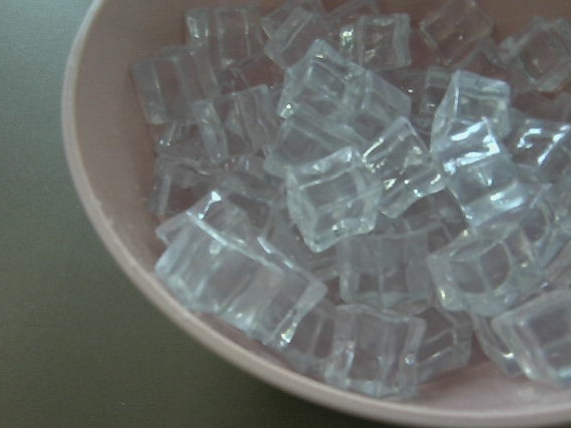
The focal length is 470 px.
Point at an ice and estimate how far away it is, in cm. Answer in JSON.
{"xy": [552, 333], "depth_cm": 13.6}
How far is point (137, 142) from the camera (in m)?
0.170
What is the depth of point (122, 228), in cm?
13.8
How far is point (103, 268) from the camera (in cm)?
21.7
